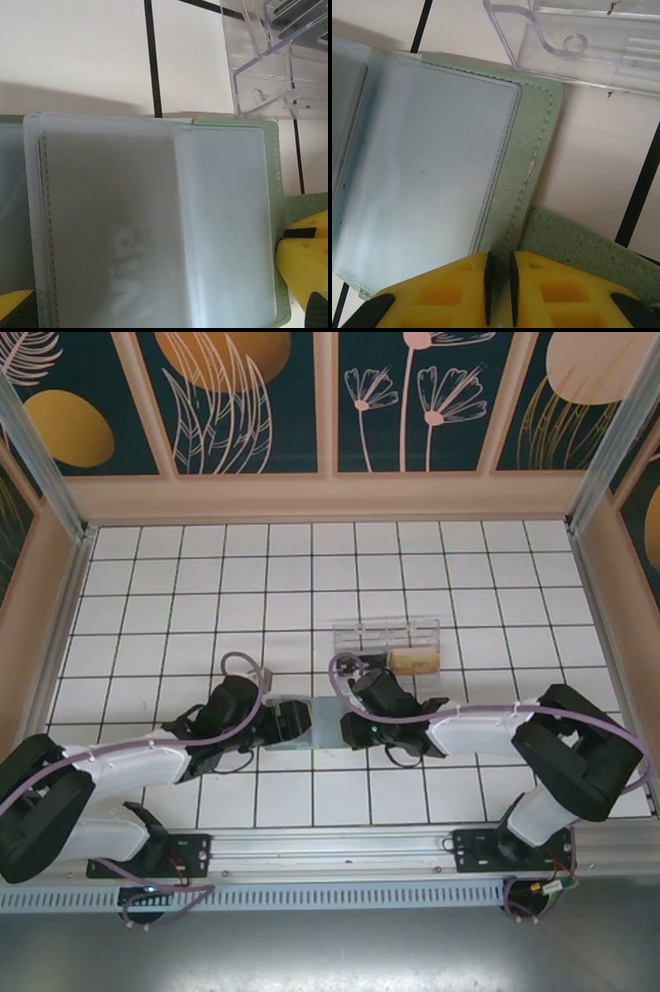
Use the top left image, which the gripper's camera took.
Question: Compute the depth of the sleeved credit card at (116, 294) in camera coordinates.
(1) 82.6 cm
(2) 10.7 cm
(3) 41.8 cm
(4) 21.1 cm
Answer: 2

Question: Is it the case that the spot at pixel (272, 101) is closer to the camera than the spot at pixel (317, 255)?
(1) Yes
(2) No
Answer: 2

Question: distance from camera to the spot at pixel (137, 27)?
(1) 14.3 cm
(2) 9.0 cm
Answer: 1

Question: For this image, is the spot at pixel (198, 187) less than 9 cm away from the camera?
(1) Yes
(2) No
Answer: 2

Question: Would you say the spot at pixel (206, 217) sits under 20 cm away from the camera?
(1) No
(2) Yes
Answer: 2

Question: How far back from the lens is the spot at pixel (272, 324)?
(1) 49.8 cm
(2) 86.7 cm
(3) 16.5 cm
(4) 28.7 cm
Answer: 3

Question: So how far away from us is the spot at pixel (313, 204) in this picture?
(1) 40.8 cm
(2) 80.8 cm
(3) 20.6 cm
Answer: 3

